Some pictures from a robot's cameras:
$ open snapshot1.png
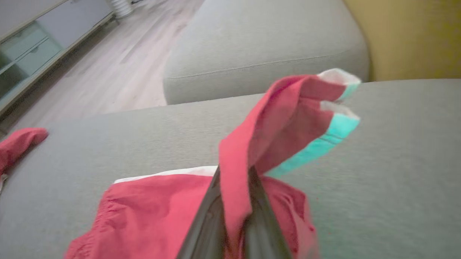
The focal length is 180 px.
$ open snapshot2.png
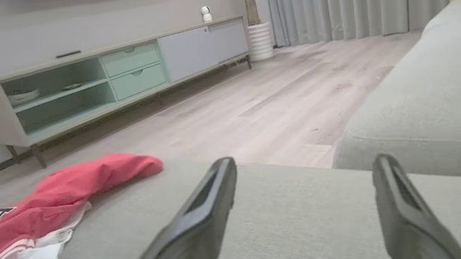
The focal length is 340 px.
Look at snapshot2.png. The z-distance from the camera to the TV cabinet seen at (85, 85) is 2219 mm.
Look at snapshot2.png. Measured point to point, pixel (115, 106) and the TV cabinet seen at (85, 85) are 213 mm apart.
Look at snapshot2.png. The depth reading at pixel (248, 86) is 2694 mm.
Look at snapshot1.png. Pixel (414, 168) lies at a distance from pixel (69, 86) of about 2288 mm.
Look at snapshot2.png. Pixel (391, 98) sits 642 mm from the camera.
